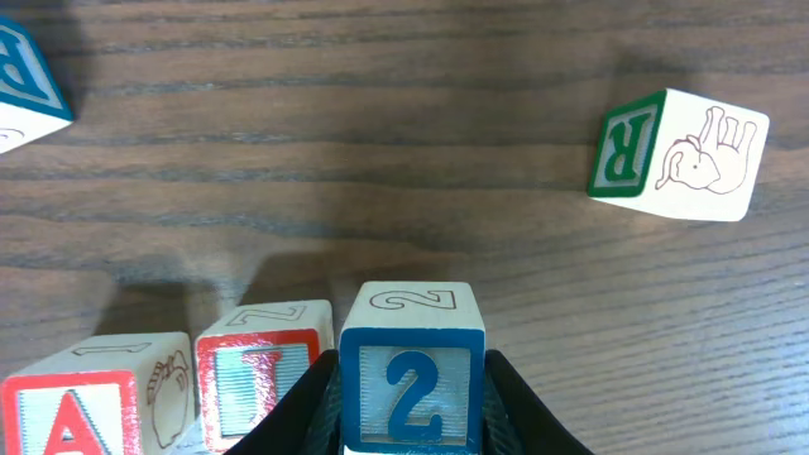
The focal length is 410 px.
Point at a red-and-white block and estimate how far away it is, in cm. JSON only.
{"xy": [259, 348], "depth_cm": 9.9}
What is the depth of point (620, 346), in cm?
14.0
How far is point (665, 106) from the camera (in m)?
0.105
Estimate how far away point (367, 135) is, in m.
0.129
